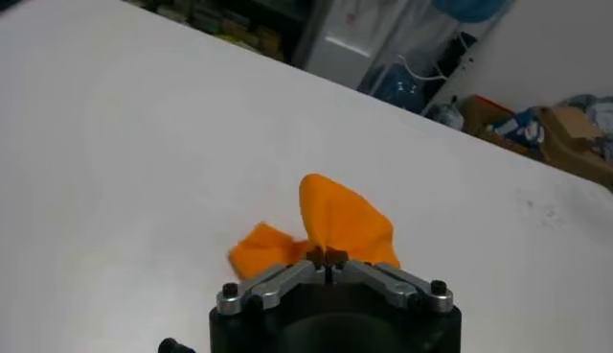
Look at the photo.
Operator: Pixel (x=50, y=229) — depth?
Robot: About 0.268 meters from the camera.
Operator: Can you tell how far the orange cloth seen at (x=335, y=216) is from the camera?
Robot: 0.263 meters.
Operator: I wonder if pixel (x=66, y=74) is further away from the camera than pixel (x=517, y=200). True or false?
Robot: false
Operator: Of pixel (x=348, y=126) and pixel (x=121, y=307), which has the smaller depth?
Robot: Pixel (x=121, y=307), by the look of it.
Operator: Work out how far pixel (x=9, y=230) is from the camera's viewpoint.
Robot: Approximately 0.257 meters.
